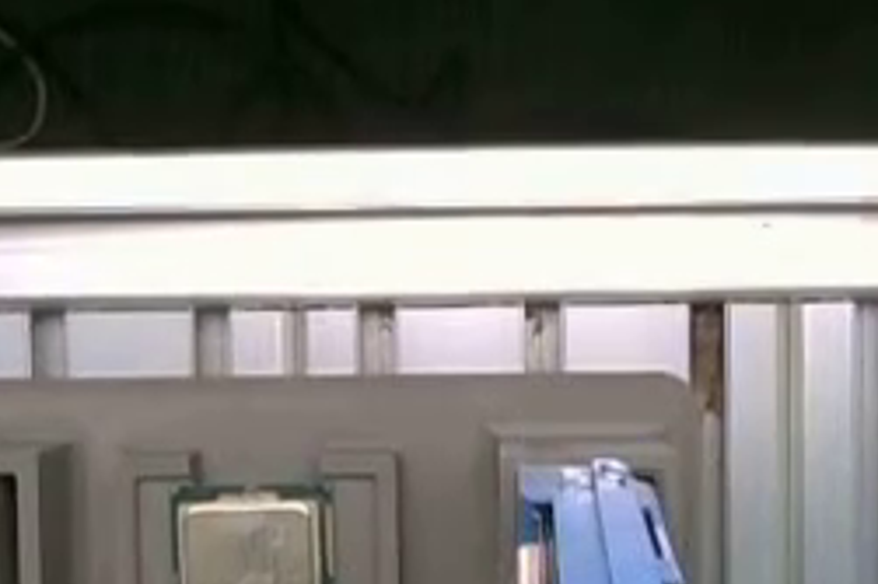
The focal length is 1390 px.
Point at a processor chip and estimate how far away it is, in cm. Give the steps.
Pixel: (250, 543)
Endpoints: (180, 568), (327, 568)
Apparent size = 327 - 180 = 147 px
Real size: about 3.4 cm
Depth = focal length * real size / apparent size = 1390 * 3.4 / 147 = 32.1 cm
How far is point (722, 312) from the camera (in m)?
0.336
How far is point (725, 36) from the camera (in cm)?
115.2
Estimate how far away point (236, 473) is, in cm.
32.3
